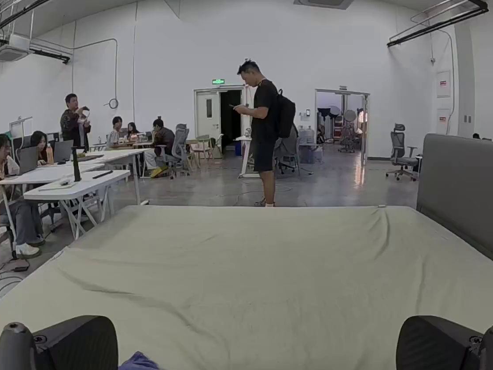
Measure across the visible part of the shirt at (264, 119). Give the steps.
True span ≈ 64.1 cm
Edges: (264, 78), (264, 142)
Apparent span = 142 - 78 = 64 px
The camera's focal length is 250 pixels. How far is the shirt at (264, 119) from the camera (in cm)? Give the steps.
Depth = focal length × true span / apparent span = 250 × 64.1 / 64 = 250.4 cm
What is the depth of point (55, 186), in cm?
110.3
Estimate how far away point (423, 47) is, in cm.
602.6
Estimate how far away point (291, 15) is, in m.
6.028
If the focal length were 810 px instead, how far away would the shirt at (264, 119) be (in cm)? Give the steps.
Depth = focal length × true span / apparent span = 810 × 64.1 / 64 = 811.3 cm
